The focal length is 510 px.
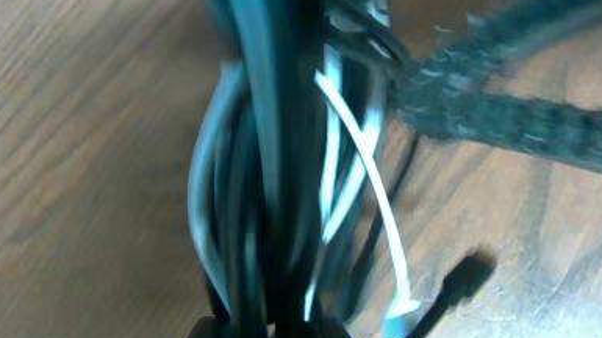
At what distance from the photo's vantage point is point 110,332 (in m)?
0.256

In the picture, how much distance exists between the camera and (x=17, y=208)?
0.279 metres

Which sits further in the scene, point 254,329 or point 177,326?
point 177,326

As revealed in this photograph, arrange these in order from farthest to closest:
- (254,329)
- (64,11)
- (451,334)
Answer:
(64,11) → (451,334) → (254,329)

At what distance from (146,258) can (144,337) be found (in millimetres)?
39

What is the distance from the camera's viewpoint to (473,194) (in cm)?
24.8

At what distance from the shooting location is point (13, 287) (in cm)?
26.8

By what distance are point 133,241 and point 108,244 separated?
1.4 cm

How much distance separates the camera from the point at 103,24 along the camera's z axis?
11.75 inches

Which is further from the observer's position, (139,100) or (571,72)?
(139,100)

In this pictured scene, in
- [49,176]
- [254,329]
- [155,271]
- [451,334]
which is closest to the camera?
[254,329]

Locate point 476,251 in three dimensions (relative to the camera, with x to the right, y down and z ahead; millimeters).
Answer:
(81, 38, 242)

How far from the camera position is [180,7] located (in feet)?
0.963

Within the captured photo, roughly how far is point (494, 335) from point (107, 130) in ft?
0.737

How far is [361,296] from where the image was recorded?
244 mm

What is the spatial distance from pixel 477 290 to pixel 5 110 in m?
0.280

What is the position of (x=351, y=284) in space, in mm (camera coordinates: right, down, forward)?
(24, 55, 246)

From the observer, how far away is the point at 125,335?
0.254 meters

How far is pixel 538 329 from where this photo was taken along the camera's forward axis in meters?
0.231

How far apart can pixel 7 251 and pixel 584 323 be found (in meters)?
0.293

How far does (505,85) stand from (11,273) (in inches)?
11.01

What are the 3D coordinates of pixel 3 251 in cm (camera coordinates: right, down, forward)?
(-16.7, 4.6, 27.4)

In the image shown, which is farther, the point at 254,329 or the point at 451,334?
the point at 451,334
